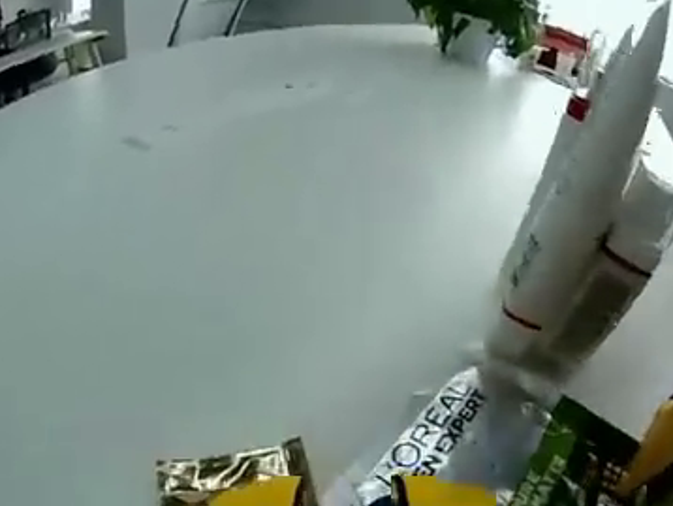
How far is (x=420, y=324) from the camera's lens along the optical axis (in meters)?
0.208

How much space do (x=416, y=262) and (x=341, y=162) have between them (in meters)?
0.141

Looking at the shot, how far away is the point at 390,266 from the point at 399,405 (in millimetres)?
98

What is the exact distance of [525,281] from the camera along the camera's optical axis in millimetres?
158

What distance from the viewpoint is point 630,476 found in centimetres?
10.9

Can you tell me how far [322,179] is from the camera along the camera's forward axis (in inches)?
12.68

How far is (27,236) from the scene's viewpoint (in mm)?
251

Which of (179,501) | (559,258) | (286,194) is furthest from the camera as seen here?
(286,194)

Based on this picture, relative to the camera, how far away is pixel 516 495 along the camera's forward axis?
0.418ft

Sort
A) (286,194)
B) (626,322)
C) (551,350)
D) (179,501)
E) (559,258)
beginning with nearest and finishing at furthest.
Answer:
1. (179,501)
2. (559,258)
3. (551,350)
4. (626,322)
5. (286,194)

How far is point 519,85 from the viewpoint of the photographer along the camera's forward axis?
76.6 cm

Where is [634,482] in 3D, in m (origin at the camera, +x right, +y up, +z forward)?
(0.121, -0.089, 0.105)

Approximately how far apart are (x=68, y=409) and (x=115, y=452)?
0.038 m

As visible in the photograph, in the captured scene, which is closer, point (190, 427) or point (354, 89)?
point (190, 427)

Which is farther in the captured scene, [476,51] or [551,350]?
[476,51]

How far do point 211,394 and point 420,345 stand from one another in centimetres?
10.6

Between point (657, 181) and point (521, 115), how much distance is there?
516mm

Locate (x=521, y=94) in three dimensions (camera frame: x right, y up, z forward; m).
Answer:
(0.362, 0.325, 0.687)

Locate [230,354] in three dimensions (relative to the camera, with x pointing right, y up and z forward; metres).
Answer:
(-0.053, -0.049, 0.185)

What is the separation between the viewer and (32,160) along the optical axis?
0.360m

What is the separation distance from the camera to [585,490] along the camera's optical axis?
0.123 meters

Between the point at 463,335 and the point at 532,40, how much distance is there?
0.988 m
